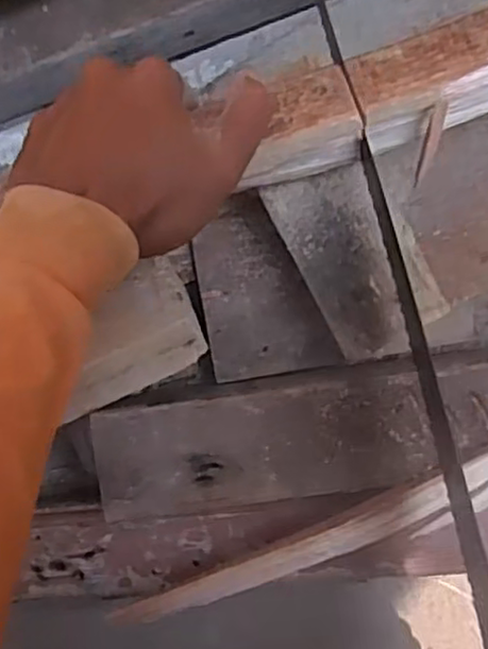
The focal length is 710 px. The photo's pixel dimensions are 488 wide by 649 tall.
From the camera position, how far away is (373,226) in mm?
381

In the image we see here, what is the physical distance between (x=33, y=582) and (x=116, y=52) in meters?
0.32

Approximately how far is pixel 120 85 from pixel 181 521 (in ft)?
0.81

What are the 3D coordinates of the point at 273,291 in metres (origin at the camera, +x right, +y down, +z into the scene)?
(0.016, -0.019, 0.433)

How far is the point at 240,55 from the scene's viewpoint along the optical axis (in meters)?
0.44

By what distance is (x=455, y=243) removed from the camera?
0.42 m

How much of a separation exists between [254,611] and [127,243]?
0.956ft

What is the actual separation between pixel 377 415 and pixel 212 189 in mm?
167

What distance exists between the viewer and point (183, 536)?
0.42 metres

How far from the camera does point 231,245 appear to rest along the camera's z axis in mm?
431

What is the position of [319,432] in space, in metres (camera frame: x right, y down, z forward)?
(0.041, 0.061, 0.396)

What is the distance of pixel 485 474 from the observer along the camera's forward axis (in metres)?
0.40

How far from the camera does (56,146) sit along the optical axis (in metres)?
0.31

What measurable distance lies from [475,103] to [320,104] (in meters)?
0.08

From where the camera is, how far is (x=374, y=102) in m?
0.33

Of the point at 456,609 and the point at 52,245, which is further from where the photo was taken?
the point at 456,609

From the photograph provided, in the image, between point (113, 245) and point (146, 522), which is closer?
point (113, 245)

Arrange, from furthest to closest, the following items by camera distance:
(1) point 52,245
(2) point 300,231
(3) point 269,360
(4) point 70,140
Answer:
(3) point 269,360 > (2) point 300,231 > (4) point 70,140 > (1) point 52,245

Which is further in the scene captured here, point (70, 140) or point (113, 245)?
point (70, 140)

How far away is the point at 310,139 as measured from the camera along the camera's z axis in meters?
0.33

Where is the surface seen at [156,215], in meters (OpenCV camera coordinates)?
(-0.038, -0.046, 0.305)

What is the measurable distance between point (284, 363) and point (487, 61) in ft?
0.62

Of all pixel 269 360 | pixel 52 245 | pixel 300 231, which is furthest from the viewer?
pixel 269 360
